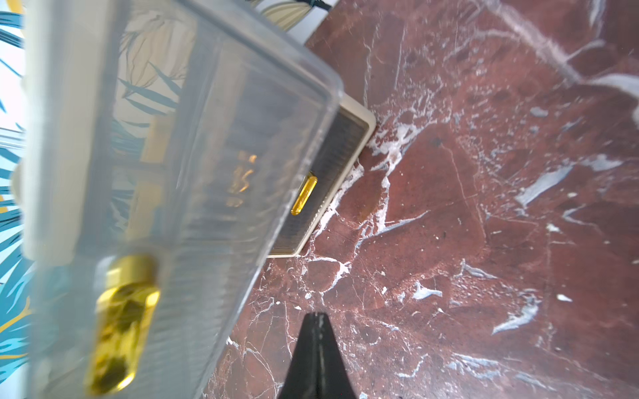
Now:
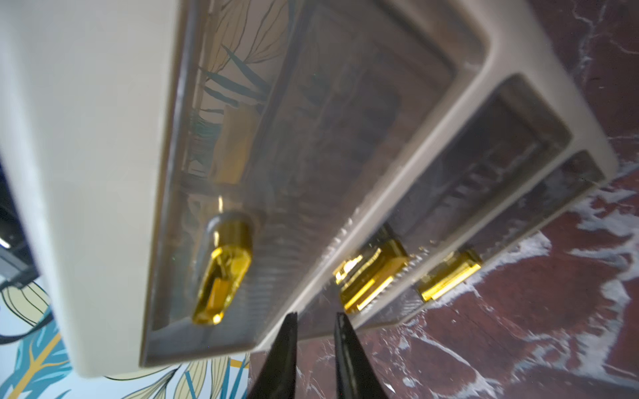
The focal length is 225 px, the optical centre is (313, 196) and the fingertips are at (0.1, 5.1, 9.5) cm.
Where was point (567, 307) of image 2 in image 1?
[371, 200]
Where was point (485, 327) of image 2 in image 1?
[341, 232]
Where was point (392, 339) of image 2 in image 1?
[298, 271]
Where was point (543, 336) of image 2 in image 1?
[364, 221]
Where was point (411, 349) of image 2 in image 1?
[308, 271]
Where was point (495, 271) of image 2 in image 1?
[344, 195]
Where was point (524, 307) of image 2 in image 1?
[356, 210]
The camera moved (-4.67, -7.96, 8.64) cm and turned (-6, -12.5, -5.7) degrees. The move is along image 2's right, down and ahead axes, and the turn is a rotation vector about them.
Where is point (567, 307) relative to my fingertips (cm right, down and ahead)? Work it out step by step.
Match in image 1: (371, 200)
Lens distortion: small
Corrected for the turn = (371, 200) rotated by (6, 12.5, 5.7) degrees = (428, 185)
Parallax in x = 428 − 567 = -139 px
Pixels from centre = 428 − 313 = 115 px
Depth = (focal length × move right − pixels from centre × move ahead) ÷ parallax = (225 × (-4.67) − 115 × 8.64) ÷ (-139) = (-1050.75 − 993.6) ÷ (-139) = -2044.35 ÷ (-139) = 14.7 cm
Right of the camera ≈ 16.7 cm
Down from the camera ≈ 6.9 cm
From the fingertips = (right, down, depth) − fingertips = (16.7, 6.9, 14.7) − (0.1, 5.1, 9.5) = (16.6, 1.8, 5.2) cm
Between the fingers? no
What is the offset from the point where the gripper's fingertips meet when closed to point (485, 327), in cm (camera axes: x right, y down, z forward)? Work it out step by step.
Match in image 1: (341, 232)
Lens distortion: small
Corrected for the turn = (341, 232) rotated by (6, 12.5, 5.7) degrees = (390, 215)
Parallax in y = 215 − 327 = -112 px
Pixels from centre = 215 − 196 = 19 px
Depth = (focal length × move down − pixels from centre × move ahead) ÷ parallax = (225 × (-7.96) − 19 × 8.64) ÷ (-112) = (-1791 − 164.16) ÷ (-112) = -1955.16 ÷ (-112) = 17.5 cm
Right of the camera ≈ 13.4 cm
Down from the camera ≈ 9.6 cm
From the fingertips = (right, down, depth) − fingertips = (13.4, 9.6, 17.5) − (0.1, 5.1, 9.5) = (13.3, 4.5, 8.0) cm
Between the fingers? no
